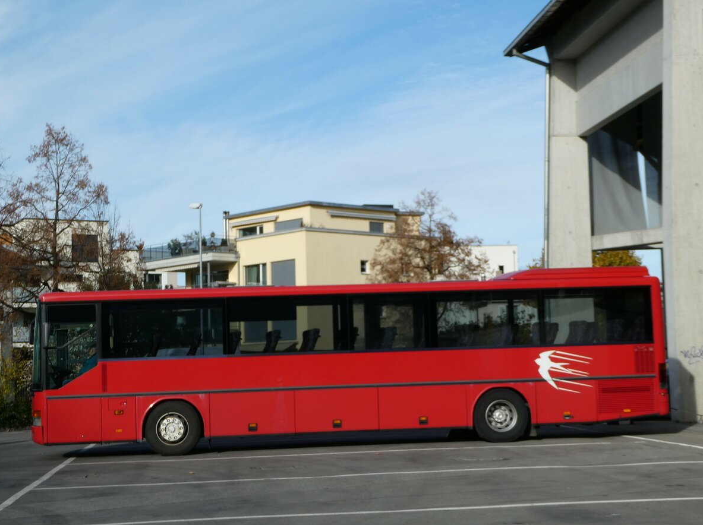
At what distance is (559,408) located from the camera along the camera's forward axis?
15905 millimetres

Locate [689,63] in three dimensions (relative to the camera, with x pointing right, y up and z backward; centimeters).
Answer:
(725, 427, -1908)

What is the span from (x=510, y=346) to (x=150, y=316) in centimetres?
639

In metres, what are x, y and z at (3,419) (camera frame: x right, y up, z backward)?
(-10.10, -4.57, -25.85)

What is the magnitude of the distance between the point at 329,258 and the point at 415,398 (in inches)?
1397

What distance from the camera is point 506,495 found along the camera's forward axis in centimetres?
993

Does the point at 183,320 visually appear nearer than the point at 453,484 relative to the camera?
No

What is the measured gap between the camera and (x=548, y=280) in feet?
53.0

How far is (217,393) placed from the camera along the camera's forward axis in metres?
15.4

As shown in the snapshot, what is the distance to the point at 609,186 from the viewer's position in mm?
27334

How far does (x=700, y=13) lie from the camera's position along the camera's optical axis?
62.2ft

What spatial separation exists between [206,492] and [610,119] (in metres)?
17.2

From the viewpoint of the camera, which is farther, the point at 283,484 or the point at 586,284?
the point at 586,284

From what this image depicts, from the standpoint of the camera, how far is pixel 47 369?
15301 millimetres

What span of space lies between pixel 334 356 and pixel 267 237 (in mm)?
37121

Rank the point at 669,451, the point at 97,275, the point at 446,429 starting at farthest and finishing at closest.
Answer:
the point at 97,275 → the point at 446,429 → the point at 669,451

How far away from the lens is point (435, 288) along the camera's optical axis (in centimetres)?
1599

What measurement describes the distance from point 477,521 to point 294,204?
47532 millimetres

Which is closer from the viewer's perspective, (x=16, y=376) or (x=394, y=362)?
(x=394, y=362)

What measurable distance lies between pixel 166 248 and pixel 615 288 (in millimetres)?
44944

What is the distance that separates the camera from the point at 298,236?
5046 centimetres

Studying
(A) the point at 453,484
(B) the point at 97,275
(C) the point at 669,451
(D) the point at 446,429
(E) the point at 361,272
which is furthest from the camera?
(E) the point at 361,272

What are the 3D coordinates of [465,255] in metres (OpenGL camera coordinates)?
(5.30, 0.34, -41.32)
